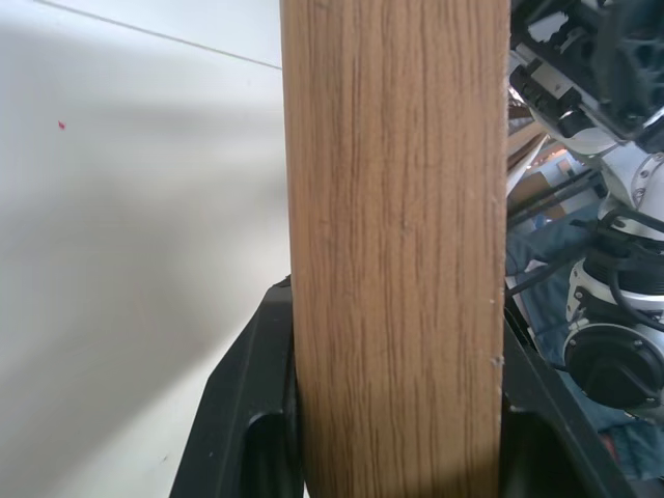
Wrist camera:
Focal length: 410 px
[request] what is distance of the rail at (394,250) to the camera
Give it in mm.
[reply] 59
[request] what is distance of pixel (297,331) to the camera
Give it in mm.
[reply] 64
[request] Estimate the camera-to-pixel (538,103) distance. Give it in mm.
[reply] 177
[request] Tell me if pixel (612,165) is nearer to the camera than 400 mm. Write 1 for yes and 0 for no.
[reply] 1
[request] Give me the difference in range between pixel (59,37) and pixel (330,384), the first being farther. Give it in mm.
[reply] 164
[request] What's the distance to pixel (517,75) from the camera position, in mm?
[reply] 180
